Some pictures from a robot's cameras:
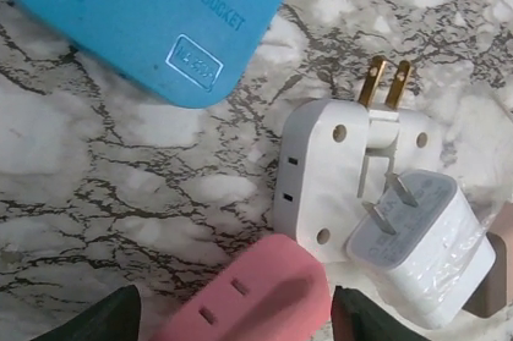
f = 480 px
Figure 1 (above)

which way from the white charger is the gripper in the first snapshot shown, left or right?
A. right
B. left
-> B
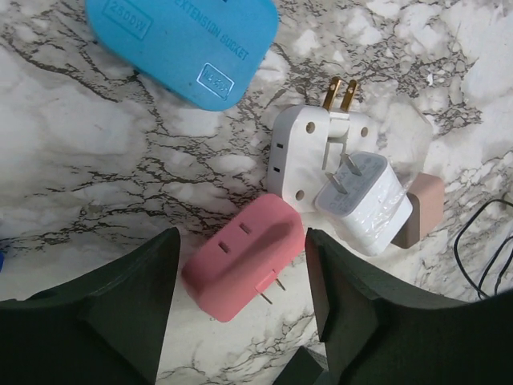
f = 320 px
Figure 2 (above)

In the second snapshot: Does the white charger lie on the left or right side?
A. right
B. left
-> A
